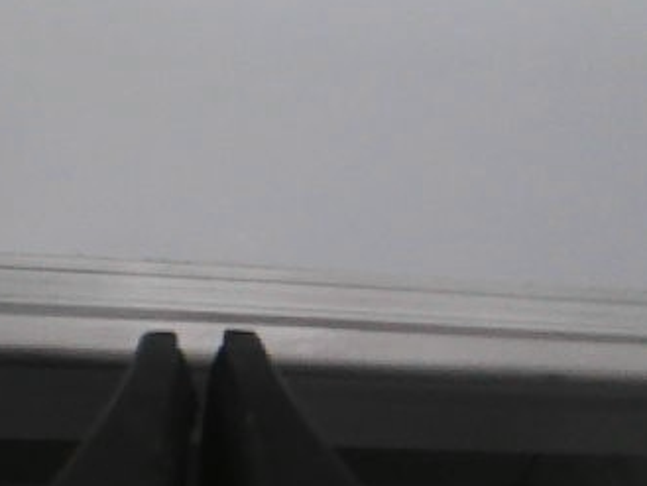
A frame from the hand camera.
Q: Guess how far the spot at pixel (120, 75) is from the lens.
a. 19.3 cm
b. 10.3 cm
A: a. 19.3 cm
Q: Estimate the true distance between the spot at pixel (551, 266) and the spot at pixel (567, 319).
a. 11.7 cm
b. 5.6 cm
c. 2.7 cm
d. 1.3 cm
A: d. 1.3 cm
Q: Work out how far the spot at pixel (345, 124) is from the camera's viewpoint.
a. 29.8 cm
b. 20.7 cm
c. 14.4 cm
d. 42.8 cm
A: b. 20.7 cm
Q: What distance is there between the spot at pixel (577, 264) and the spot at pixel (345, 124)?
a. 6.0 cm
b. 12.9 cm
c. 60.8 cm
d. 28.1 cm
A: a. 6.0 cm
Q: What's the camera depth reading for the spot at pixel (577, 264)?
a. 22.3 cm
b. 11.0 cm
c. 5.4 cm
d. 2.7 cm
A: a. 22.3 cm
